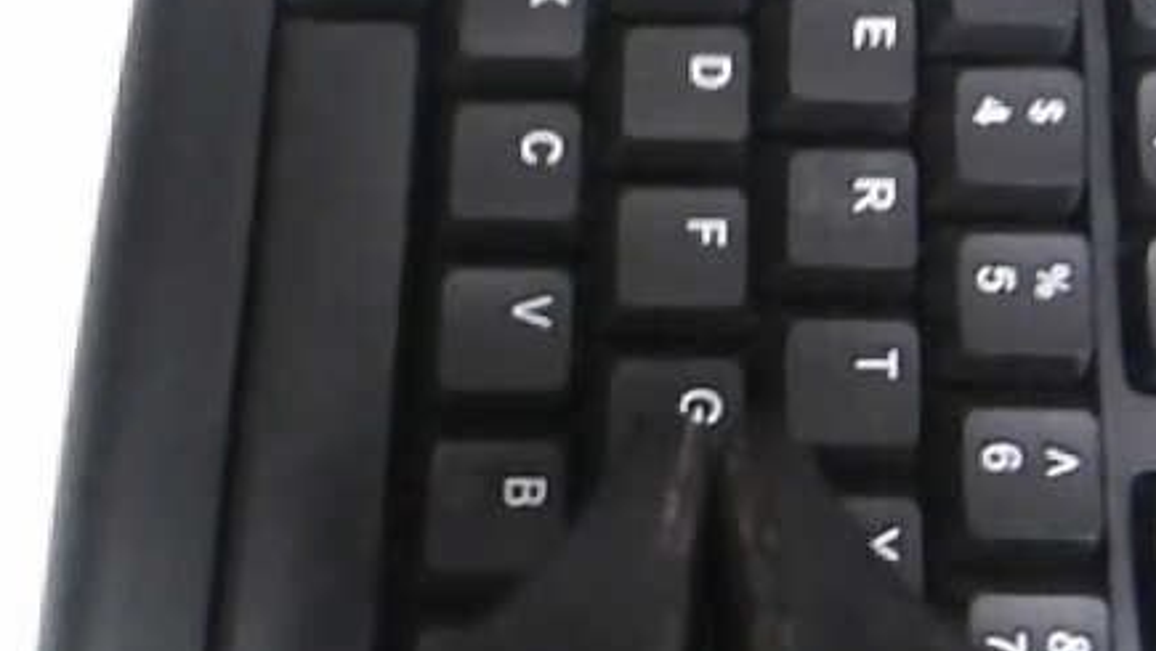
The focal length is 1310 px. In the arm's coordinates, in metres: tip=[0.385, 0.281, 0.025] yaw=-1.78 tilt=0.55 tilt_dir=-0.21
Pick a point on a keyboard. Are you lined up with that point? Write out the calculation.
Keyboard: at (716, 25)
Spot straight below the gripper: (705, 563)
Gap right in the image ≈ 0.000 m
Gap up in the image ≈ 0.061 m
Image right, in the arm's axes = (cos(yaw), sin(yaw)) = (cos(-1.78), sin(-1.78)) = (-0.208, -0.978)
Image up, in the arm's axes = (-sin(yaw), cos(yaw)) = (0.978, -0.208)
Move = gap right × image right + gap up × image up = 0.000 × (-0.208, -0.978) + 0.061 × (0.978, -0.208) = (0.060, -0.013) m
Goal = tip + move = (0.385, 0.281) + (0.060, -0.013) = (0.445, 0.268) m
Distance to move = √(0.060² + (-0.013)²) = 0.061 m
Lined up (within 0.02 m)? 0.061 ≥ 0.02, so no
